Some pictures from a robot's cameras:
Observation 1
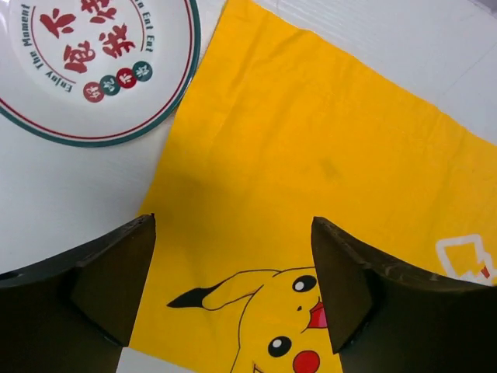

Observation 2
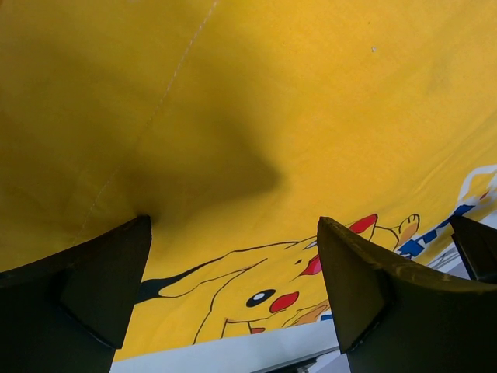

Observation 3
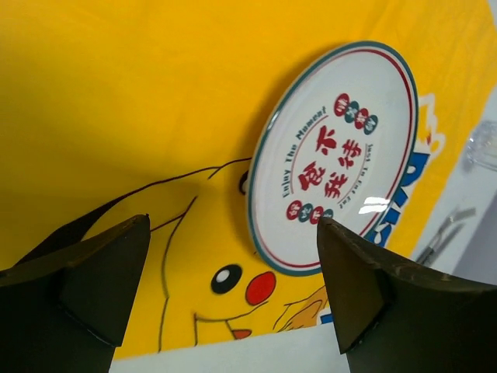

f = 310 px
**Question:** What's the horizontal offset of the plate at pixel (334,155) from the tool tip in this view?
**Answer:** right by 8.4cm

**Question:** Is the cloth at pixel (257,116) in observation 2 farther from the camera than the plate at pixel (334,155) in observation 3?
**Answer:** no

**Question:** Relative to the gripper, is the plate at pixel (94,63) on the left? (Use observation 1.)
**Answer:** yes

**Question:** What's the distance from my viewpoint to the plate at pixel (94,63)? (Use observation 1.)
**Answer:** roughly 27.6cm

